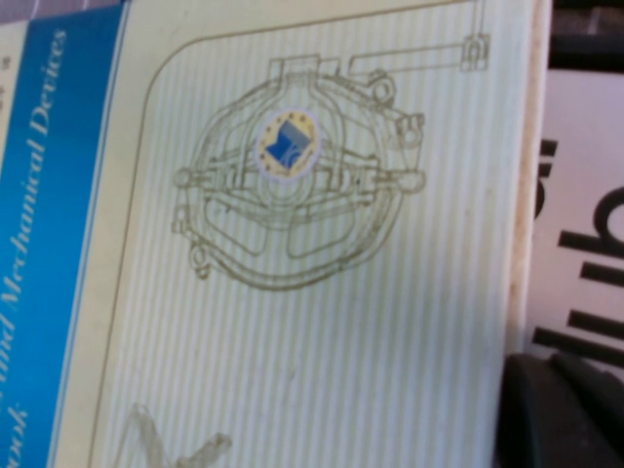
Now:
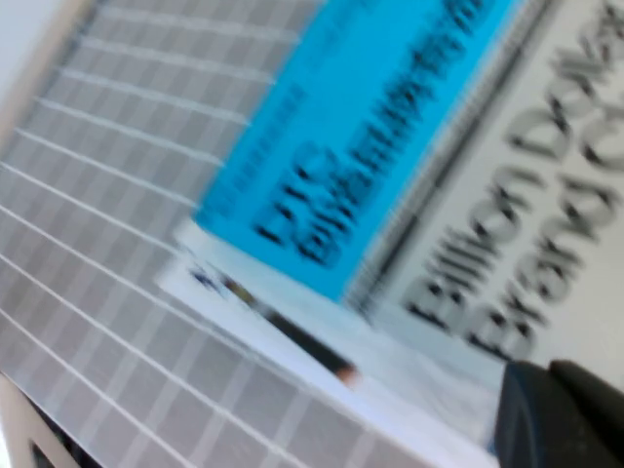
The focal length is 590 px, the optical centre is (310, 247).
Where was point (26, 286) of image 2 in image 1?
out of view
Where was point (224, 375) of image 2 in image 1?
out of view
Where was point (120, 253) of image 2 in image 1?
out of view
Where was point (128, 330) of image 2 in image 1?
out of view
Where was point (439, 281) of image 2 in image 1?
out of view
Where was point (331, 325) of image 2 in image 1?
out of view
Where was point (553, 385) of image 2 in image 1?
on the gripper
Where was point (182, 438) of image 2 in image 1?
out of view
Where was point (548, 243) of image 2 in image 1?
out of view
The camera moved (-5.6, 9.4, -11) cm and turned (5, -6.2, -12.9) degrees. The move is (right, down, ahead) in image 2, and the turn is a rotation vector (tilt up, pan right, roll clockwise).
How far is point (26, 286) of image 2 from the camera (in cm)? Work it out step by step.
Same point in image 1: out of view, so can't triangulate
Depth by eye ≈ 51.4 cm
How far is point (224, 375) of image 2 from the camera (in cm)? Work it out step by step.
Same point in image 1: out of view, so can't triangulate
Depth by eye ≈ 38.6 cm
